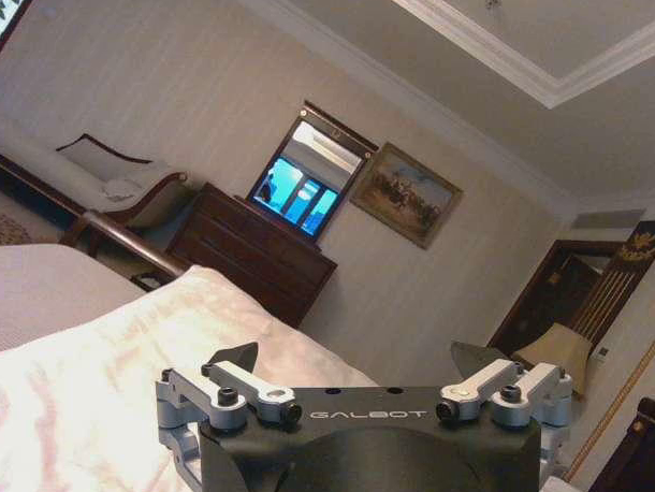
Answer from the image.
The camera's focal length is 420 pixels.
Input: Please report the distance between the lens and point column 510, row 150. Give it in feet. A rough figure will do. Use a full sentence.
Output: Along the camera's viewing axis, point column 510, row 150 is 12 ft out.
Input: Estimate depth: point column 227, row 300. Give it in feet. A rough figure will do. Use a full sentence.
Output: Looking through the camera, point column 227, row 300 is about 5 ft away.
Input: how far away is point column 620, row 219 from point column 215, row 27
Give it in feet. A rough figure will do. Use a full sentence.
Output: Point column 215, row 27 and point column 620, row 219 sit about 12 ft from each other.
Input: Camera distance of point column 620, row 219 (feet)? A rough figure will do. Use a full sentence.
Output: Seen from the camera, point column 620, row 219 lies at a depth of 10 ft.
